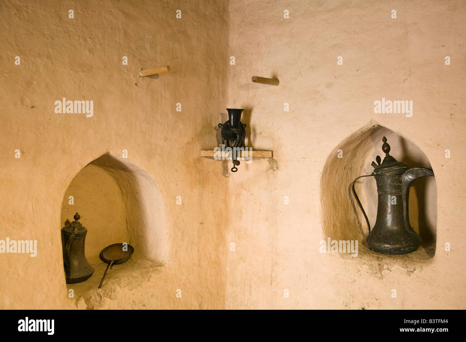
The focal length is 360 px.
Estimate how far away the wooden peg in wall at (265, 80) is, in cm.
232.7
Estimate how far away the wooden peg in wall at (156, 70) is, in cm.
209.0
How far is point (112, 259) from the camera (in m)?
2.420
